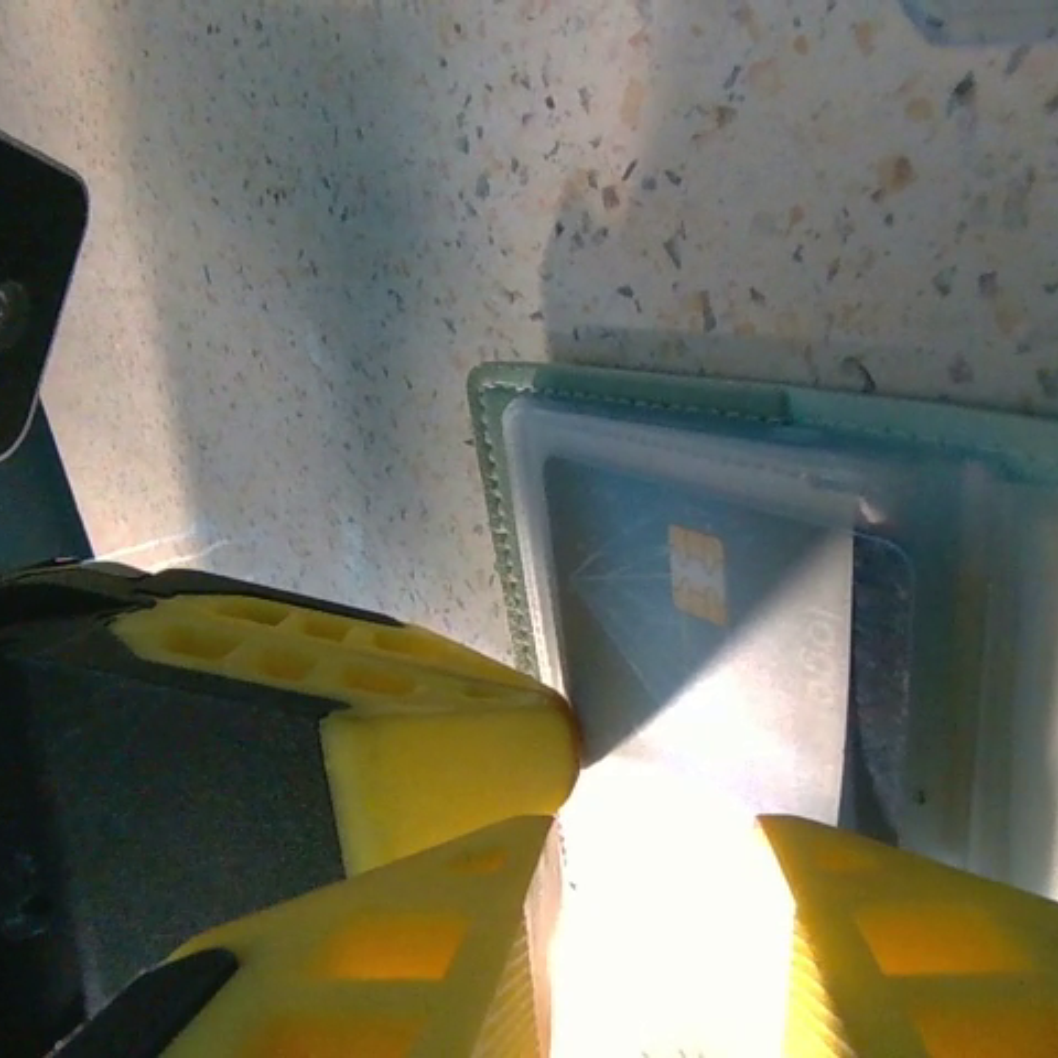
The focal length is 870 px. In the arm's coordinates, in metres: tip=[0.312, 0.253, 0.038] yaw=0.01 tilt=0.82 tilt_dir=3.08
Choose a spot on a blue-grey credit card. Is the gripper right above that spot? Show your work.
Blue-grey credit card: pixel (673, 598)
Going straight down, the gripper lands at: (761, 784)
Offset right in the picture ≈ -0.014 m
Offset up in the picture ≈ 0.021 m
Picture right, in the arm's axes = (cos(yaw), sin(yaw)) = (cos(0.01), sin(0.01)) = (1.000, 0.010)
Picture up, in the arm's axes = (-sin(yaw), cos(yaw)) = (-0.010, 1.000)
Move = offset right · picture right + offset up · picture up = -0.014 · (1.000, 0.010) + 0.021 · (-0.010, 1.000) = (-0.014, 0.021) m
Target = tip + move = (0.312, 0.253) + (-0.014, 0.021) = (0.298, 0.274) m
Distance to move = √((-0.014)² + 0.021²) = 0.025 m
Lined up (within 0.02 m)? 0.025 ≥ 0.02, so no
